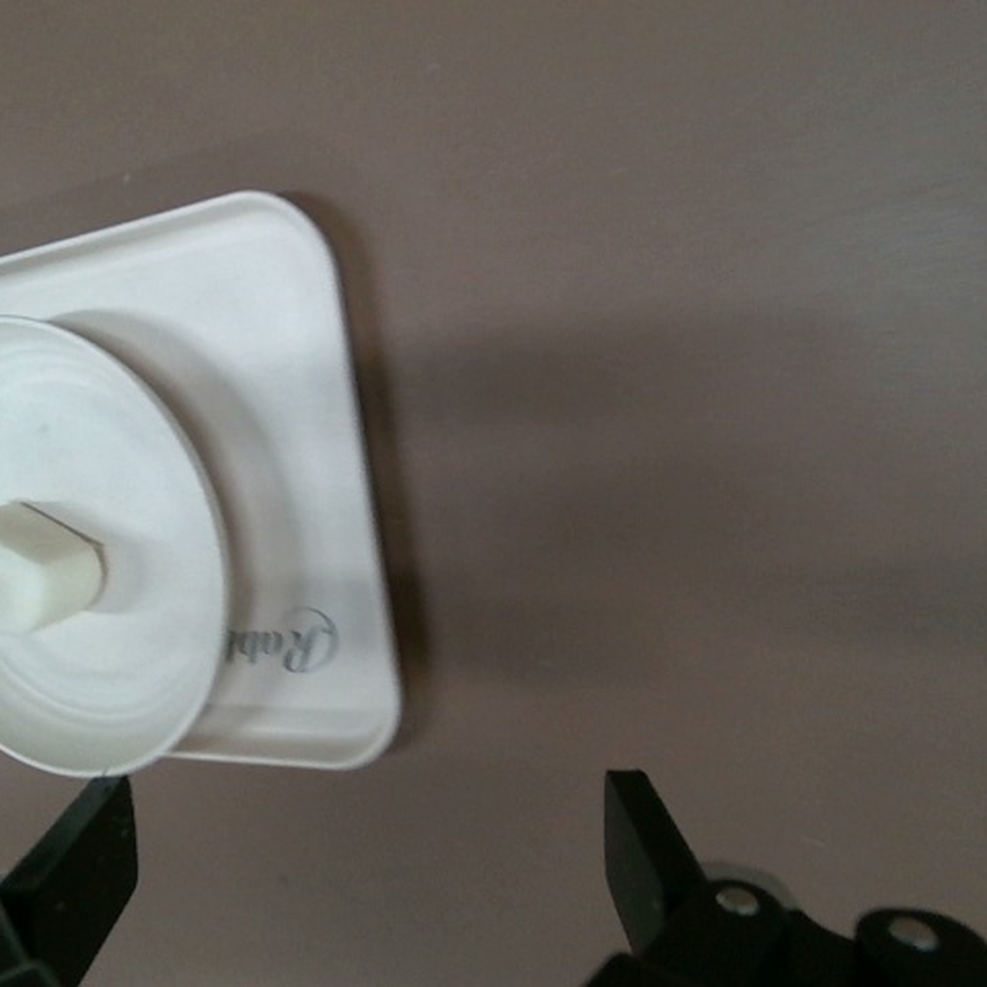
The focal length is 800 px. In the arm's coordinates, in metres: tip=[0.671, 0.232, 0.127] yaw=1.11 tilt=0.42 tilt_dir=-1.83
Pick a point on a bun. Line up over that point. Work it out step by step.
Bun: pixel (29, 570)
Spot straight below the gripper: (539, 595)
Gap right in the image ≈ -0.198 m
Gap up in the image ≈ 0.001 m
Image right, in the arm's axes = (cos(yaw), sin(yaw)) = (cos(1.11), sin(1.11)) = (0.445, 0.896)
Image up, in the arm's axes = (-sin(yaw), cos(yaw)) = (-0.896, 0.445)
Move = gap right × image right + gap up × image up = -0.198 × (0.445, 0.896) + 0.001 × (-0.896, 0.445) = (-0.089, -0.177) m
Goal = tip + move = (0.671, 0.232) + (-0.089, -0.177) = (0.582, 0.055) m
Distance to move = √((-0.089)² + (-0.177)²) = 0.198 m
Lined up already (within 0.02 m)? 0.198 ≥ 0.02, so no
